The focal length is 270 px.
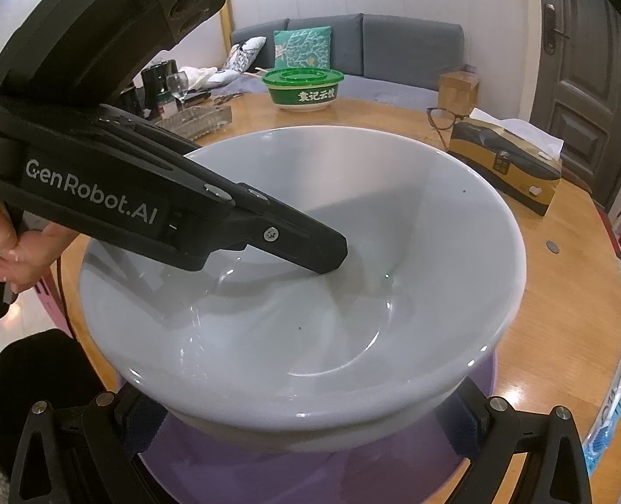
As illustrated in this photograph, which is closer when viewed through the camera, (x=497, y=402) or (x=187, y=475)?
(x=497, y=402)

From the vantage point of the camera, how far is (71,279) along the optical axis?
0.714 feet

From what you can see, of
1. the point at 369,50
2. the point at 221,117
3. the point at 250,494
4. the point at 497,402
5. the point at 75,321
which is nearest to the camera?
the point at 497,402

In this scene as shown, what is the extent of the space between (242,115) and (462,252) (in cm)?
57.7

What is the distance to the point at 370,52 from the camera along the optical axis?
122.6 centimetres

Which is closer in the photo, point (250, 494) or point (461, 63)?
point (250, 494)

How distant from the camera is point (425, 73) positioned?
3.701 ft

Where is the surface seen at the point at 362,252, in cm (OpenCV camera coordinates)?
(2.9, 0.0, 14.9)

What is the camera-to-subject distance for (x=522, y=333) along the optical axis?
15.6 cm

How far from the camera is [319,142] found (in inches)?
6.11

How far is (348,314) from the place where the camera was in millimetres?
134

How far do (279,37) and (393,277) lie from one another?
184.1cm

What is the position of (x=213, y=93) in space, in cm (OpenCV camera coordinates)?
(-56.3, -95.5, 134.1)

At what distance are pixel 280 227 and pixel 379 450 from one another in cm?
12.4

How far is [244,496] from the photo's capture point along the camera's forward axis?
0.315 ft

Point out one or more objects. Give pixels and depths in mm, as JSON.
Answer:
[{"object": "bowl", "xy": [345, 319], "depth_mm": 133}, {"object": "purple plate", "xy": [301, 473], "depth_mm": 107}]

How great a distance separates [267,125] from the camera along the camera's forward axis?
0.474 metres

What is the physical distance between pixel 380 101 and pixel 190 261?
115.2 centimetres
